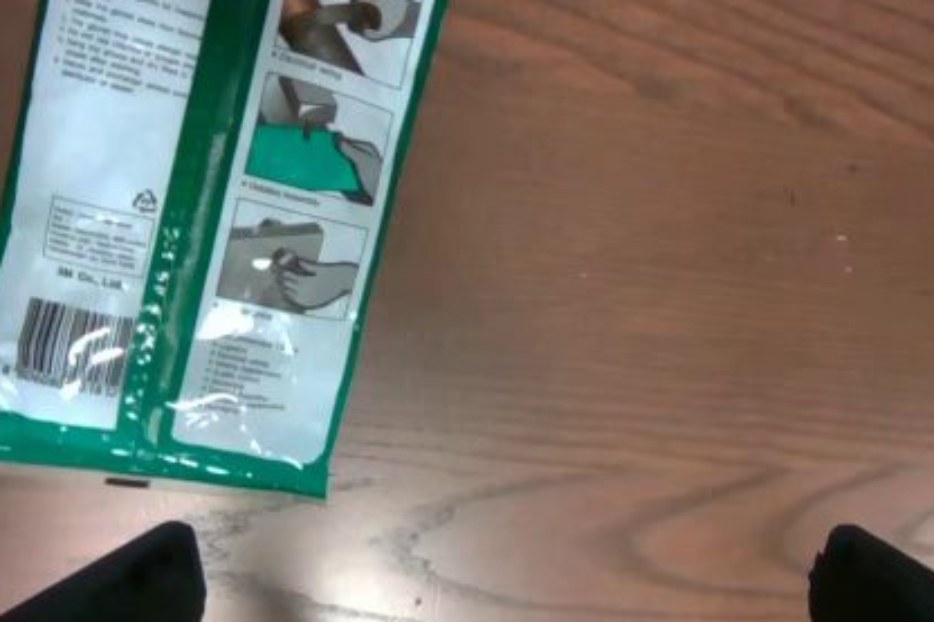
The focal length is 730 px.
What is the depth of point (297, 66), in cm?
27.0
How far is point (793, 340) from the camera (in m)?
0.382
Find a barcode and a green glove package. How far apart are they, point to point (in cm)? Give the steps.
Barcode: pixel (75, 340), depth ≈ 26.6 cm
Green glove package: pixel (234, 43), depth ≈ 26.2 cm
Gap across the image ≈ 12.3 cm
Depth gap = 26.6 - 26.2 = 0.4 cm
Distance = √(gap across the image² + depth gap²) = √(12.3² + 0.4²) = 12.3 cm
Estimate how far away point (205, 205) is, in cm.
26.9
